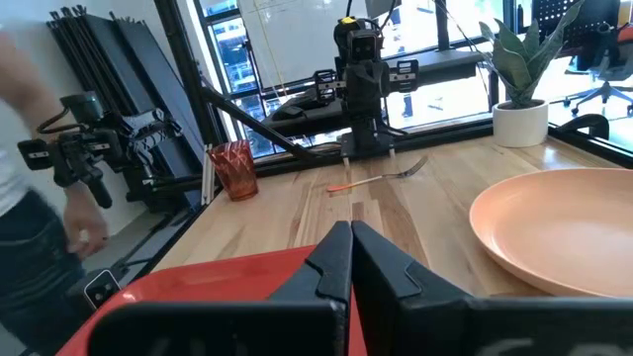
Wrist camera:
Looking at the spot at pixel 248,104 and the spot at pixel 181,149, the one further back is the spot at pixel 248,104.
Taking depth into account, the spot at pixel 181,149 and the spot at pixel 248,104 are 1.04 m apart.
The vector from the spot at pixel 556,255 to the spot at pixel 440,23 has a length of 1.27 m.
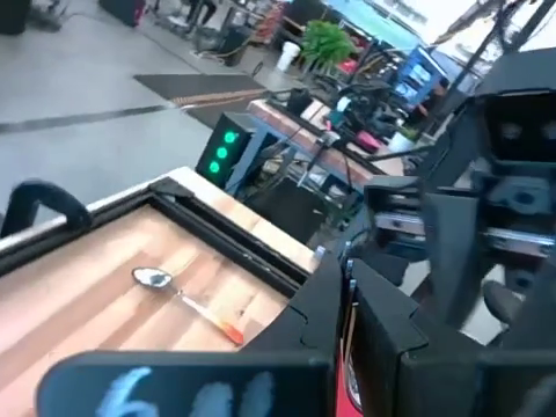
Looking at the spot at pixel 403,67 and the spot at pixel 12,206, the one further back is the spot at pixel 403,67.
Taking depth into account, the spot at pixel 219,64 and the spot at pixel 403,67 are 3.52 m apart.
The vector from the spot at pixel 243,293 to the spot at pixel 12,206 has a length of 0.32 m.
